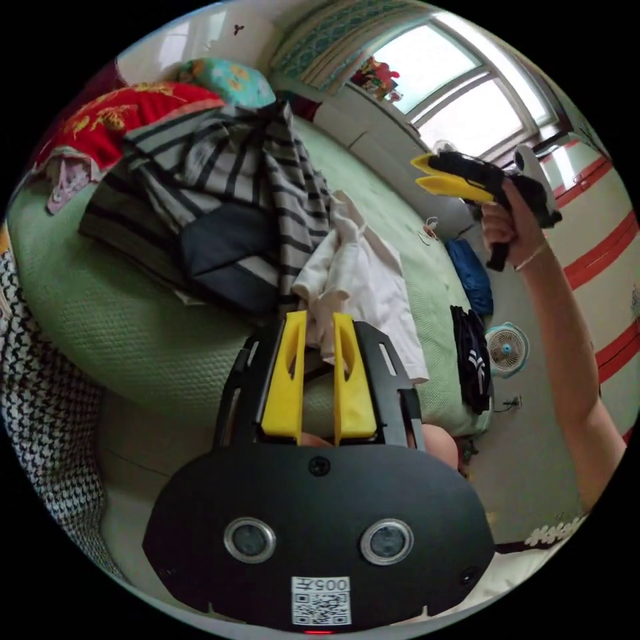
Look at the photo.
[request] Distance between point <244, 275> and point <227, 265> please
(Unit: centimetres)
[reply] 2.0 cm
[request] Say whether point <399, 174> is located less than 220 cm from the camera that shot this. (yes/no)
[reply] yes
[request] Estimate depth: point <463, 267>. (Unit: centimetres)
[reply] 117.4 cm
